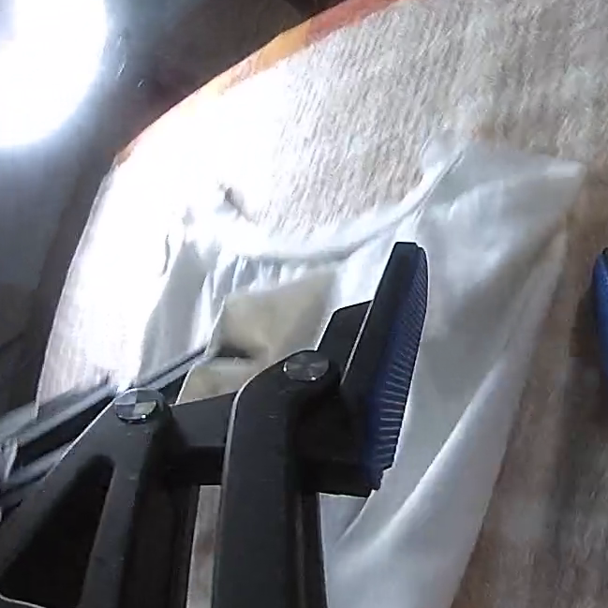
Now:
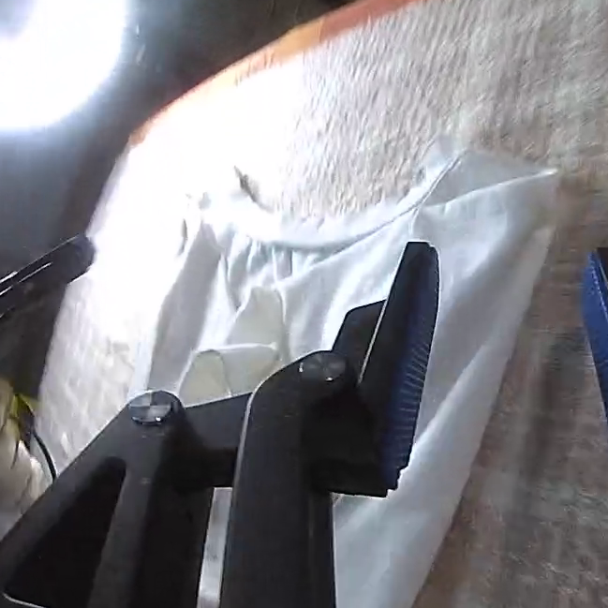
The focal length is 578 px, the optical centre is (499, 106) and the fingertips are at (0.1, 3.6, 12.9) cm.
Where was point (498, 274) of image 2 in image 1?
[513, 276]
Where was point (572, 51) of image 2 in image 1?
[578, 36]
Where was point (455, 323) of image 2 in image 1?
[464, 337]
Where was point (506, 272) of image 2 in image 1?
[521, 273]
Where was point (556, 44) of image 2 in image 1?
[560, 29]
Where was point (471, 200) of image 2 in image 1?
[476, 198]
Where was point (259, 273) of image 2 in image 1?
[246, 288]
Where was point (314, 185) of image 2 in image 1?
[302, 194]
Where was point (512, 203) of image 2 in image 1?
[522, 200]
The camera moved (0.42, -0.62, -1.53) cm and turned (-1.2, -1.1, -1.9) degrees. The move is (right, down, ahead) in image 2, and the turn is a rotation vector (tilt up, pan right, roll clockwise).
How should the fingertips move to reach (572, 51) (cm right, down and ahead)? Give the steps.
In image 1: (578, 36)
Lens distortion: small
With the camera's turn undone = (578, 36) rotated by (1.2, 1.1, 1.9) degrees = (592, 26)
Disparity in y = 26 - 51 = -25 px
Pixels from centre = 26 - 106 = -80 px
Depth = (focal length × move down - pixels from centre × move ahead) / disparity = (578 × (-0.62) - (-80) × (-1.53)) / (-25) = (-358.36 - 122.4) / (-25) = -480.76 / (-25) = 19.2 cm
Right of the camera = (x - centre x) × depth / focal length = (572 - 499) × 19.2 / 578 = 2.4 cm
Down from the camera = (y - centre y) × depth / focal length = (51 - 106) × 19.2 / 578 = -1.8 cm
From the fingertips = (right, down, depth) - fingertips = (2.4, -1.8, 19.2) - (0.1, 3.6, 12.9) = (2.3, -5.4, 6.3) cm
If I closed now, would that point be between the fingertips? no
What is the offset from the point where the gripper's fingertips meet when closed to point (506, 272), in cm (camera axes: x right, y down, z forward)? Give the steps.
In image 1: (521, 273)
Lens distortion: small
With the camera's turn undone = (521, 273) rotated by (1.2, 1.1, 1.9) degrees = (527, 261)
Disparity in x = 527 - 506 = 21 px
Pixels from centre = 527 - 499 = 28 px
Depth = (focal length × move right - pixels from centre × move ahead) / disparity = (578 × 0.42 - 28 × (-1.53)) / 21 = (242.76 - (-42.84)) / 21 = 285.6 / 21 = 13.6 cm
Right of the camera = (x - centre x) × depth / focal length = (506 - 499) × 13.6 / 578 = 0.2 cm
Down from the camera = (y - centre y) × depth / focal length = (272 - 106) × 13.6 / 578 = 3.9 cm
From the fingertips = (right, down, depth) - fingertips = (0.2, 3.9, 13.6) - (0.1, 3.6, 12.9) = (0.1, 0.3, 0.7) cm
If I closed now, would that point be between the fingertips? maybe
